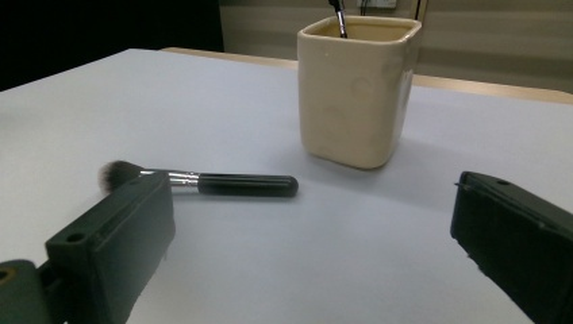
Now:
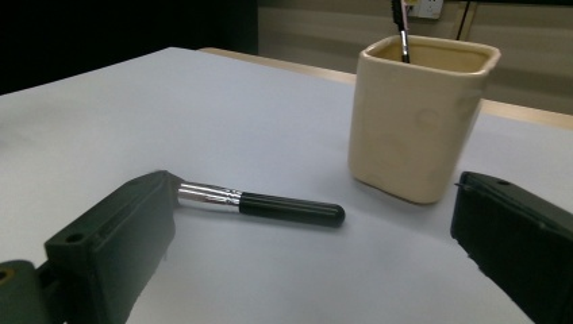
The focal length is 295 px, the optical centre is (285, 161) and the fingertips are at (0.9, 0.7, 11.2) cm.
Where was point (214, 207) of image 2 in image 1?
[175, 190]
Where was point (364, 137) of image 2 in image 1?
[310, 111]
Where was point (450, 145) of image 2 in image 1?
[384, 110]
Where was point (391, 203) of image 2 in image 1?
[341, 171]
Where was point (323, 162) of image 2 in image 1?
[280, 141]
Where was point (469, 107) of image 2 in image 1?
[395, 72]
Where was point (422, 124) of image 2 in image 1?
[357, 93]
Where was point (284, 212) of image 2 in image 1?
[241, 188]
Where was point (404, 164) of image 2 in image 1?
[347, 132]
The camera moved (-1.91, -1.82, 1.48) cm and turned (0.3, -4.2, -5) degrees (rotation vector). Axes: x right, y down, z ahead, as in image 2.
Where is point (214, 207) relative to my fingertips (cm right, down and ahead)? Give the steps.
Same point in image 1: (175, 190)
Lens distortion: small
Corrected for the turn = (175, 190) rotated by (-0.3, 4.2, 5) degrees = (197, 182)
Shift in y = 182 - 207 = -25 px
Pixels from centre = 182 - 161 = 21 px
Depth = (focal length · move down - pixels from centre · move ahead) / shift = (295 · (-1.82) - 21 · 1.48) / (-25) = (-536.9 - 31.08) / (-25) = -567.98 / (-25) = 22.7 cm
Right of the camera = (x - centre x) · depth / focal length = (214 - 285) · 22.7 / 295 = -5.5 cm
Down from the camera = (y - centre y) · depth / focal length = (207 - 161) · 22.7 / 295 = 3.5 cm
From the fingertips = (right, down, depth) - fingertips = (-5.5, 3.5, 22.7) - (0.9, 0.7, 11.2) = (-6.4, 2.8, 11.5) cm
Between the fingers? no
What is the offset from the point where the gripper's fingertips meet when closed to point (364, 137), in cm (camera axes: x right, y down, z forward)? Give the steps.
Same point in image 1: (310, 111)
Lens distortion: small
Corrected for the turn = (310, 111) rotated by (-0.3, 4.2, 5) degrees = (336, 115)
Shift in x = 336 - 364 = -28 px
Pixels from centre = 336 - 285 = 51 px
Depth = (focal length · move right - pixels from centre · move ahead) / shift = (295 · (-1.91) - 51 · 1.48) / (-28) = (-563.45 - 75.48) / (-28) = -638.93 / (-28) = 22.8 cm
Right of the camera = (x - centre x) · depth / focal length = (364 - 285) · 22.8 / 295 = 6.1 cm
Down from the camera = (y - centre y) · depth / focal length = (137 - 161) · 22.8 / 295 = -1.9 cm
From the fingertips = (right, down, depth) - fingertips = (6.1, -1.9, 22.8) - (0.9, 0.7, 11.2) = (5.2, -2.6, 11.6) cm
Between the fingers? no
